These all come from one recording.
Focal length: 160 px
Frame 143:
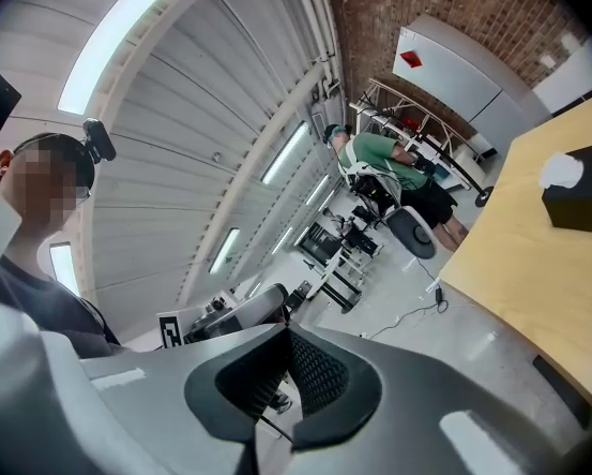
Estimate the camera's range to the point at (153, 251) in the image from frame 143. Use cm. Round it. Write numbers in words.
one hundred ninety-six centimetres

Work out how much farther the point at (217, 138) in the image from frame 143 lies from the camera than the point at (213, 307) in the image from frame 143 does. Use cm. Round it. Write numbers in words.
one hundred fifty-four centimetres

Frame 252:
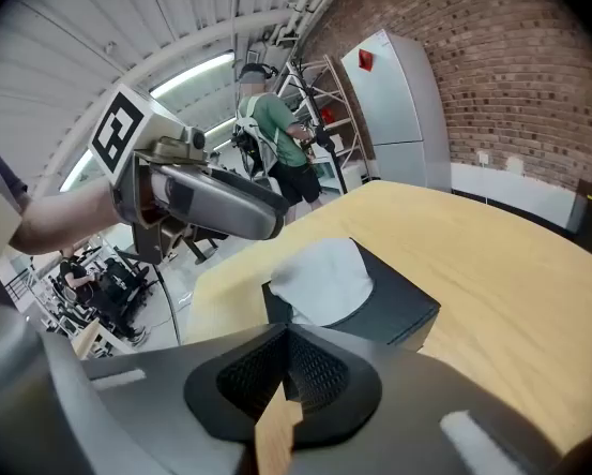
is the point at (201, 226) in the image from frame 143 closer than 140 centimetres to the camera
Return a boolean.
false

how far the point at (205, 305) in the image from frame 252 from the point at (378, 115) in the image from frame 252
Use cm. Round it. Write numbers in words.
one hundred sixty-seven centimetres

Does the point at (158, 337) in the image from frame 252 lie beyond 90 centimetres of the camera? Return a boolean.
true

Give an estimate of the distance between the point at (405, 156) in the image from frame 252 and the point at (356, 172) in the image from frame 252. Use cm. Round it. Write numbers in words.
ninety-seven centimetres

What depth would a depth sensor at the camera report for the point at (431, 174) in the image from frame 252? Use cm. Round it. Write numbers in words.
one hundred seven centimetres

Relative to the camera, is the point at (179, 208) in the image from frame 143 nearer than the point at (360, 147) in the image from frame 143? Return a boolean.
false

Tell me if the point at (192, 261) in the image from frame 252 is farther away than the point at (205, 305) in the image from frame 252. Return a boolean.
true

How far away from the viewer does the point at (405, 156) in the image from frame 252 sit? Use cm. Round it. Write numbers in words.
one hundred twelve centimetres

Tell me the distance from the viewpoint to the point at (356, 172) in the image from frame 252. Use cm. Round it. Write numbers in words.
two hundred seven centimetres

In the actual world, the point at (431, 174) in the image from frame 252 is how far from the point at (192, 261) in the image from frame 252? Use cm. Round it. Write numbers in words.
three hundred eighty-four centimetres

